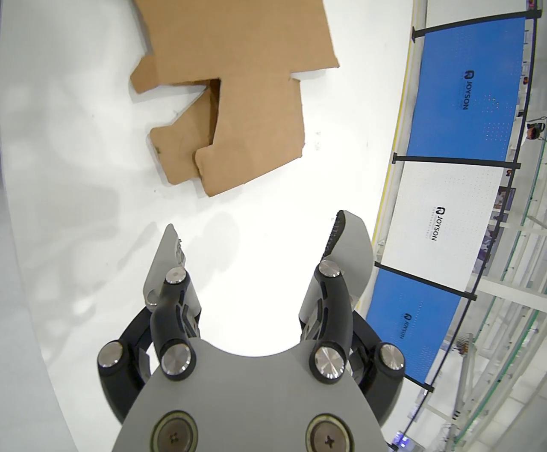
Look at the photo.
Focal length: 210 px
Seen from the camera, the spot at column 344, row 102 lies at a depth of 12.5 inches.
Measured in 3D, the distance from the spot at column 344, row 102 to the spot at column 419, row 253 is 110.3 inches.
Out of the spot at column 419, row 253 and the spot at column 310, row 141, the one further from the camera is the spot at column 419, row 253.
